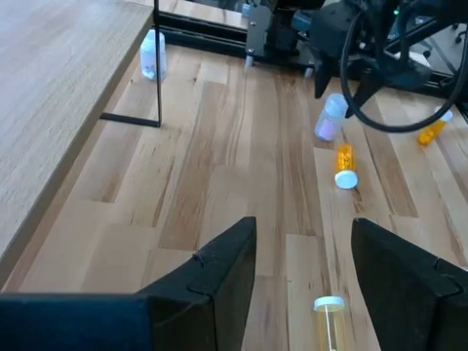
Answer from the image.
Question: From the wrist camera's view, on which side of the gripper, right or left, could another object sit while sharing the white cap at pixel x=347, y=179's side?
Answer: Right

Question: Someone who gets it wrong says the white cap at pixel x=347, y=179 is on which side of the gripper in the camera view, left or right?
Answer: Left

